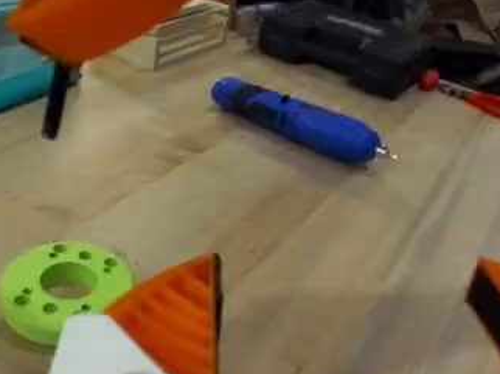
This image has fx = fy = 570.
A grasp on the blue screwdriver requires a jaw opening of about 4.5 cm.
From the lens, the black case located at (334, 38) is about 82.3 cm away.
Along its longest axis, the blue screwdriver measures 22.8 cm.
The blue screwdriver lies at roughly 61.3 cm from the camera.
